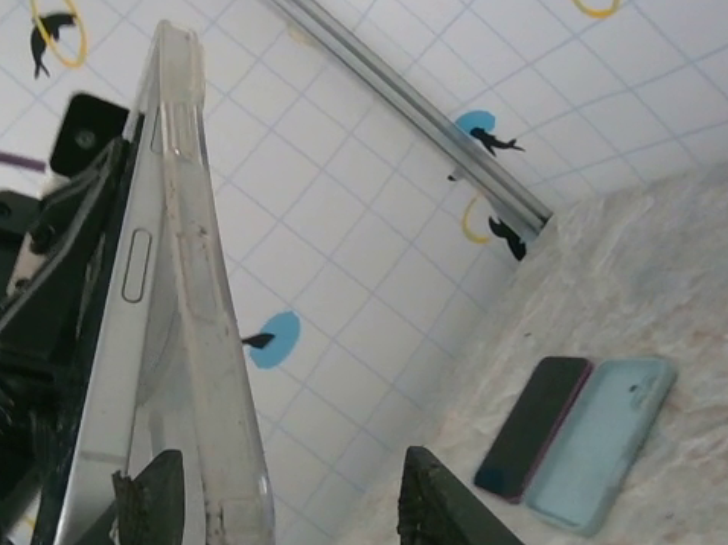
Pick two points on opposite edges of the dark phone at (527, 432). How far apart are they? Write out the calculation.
True span ≈ 14.5 cm
Edges: (493, 493), (569, 358)
Apparent span = √((569 − 493)² + (493 − 358)²) = 155 px
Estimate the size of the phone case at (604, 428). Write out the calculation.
True span ≈ 15.5 cm
Edges: (555, 526), (641, 358)
Apparent span = √((641 − 555)² + (526 − 358)²) = 189 px
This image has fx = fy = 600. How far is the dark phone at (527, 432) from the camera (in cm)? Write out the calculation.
Distance = focal length × true span ÷ apparent span = 600 × 14.5 ÷ 155 = 56.1 cm
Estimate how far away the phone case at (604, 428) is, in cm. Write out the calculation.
Distance = focal length × true span ÷ apparent span = 600 × 15.5 ÷ 189 = 49.2 cm
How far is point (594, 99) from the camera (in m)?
0.640
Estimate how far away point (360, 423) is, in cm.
79.9
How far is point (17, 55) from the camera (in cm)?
74.0
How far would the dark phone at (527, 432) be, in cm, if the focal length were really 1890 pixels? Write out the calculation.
Distance = focal length × true span ÷ apparent span = 1890 × 14.5 ÷ 155 = 176.8 cm
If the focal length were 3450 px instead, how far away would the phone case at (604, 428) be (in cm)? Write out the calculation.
Distance = focal length × true span ÷ apparent span = 3450 × 15.5 ÷ 189 = 282.9 cm
